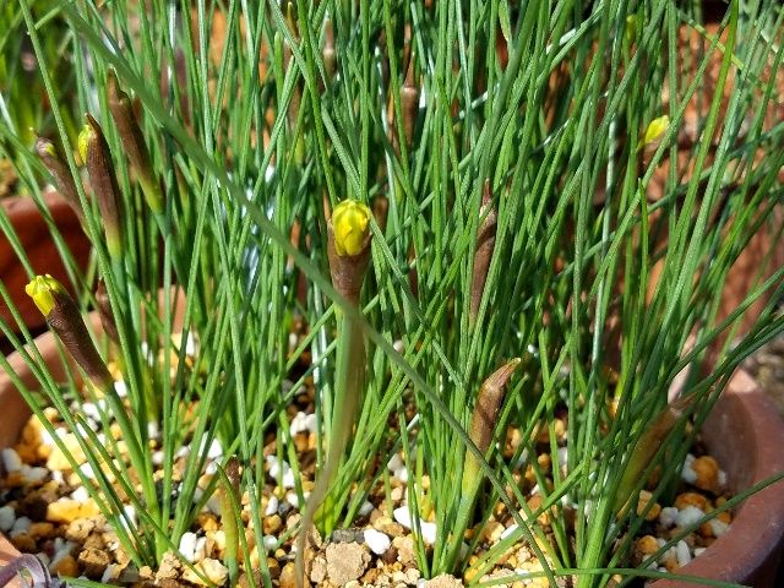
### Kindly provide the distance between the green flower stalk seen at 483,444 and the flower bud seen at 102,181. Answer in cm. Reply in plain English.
The flower bud seen at 102,181 lies at a distance from the green flower stalk seen at 483,444 of about 9.1 cm.

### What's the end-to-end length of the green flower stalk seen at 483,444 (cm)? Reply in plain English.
The estimated length of the green flower stalk seen at 483,444 is 4.1 cm.

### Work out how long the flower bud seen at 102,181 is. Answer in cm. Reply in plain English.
The length of the flower bud seen at 102,181 is about 2.9 cm.

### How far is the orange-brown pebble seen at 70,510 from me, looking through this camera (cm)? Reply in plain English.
The distance between the lens and the orange-brown pebble seen at 70,510 is 31.1 cm.

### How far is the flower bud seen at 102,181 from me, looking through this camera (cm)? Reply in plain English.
The camera depth at the flower bud seen at 102,181 is 26.5 cm.

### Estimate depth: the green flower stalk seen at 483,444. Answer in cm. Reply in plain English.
Measured from the camera, the green flower stalk seen at 483,444 is 25.4 cm away.

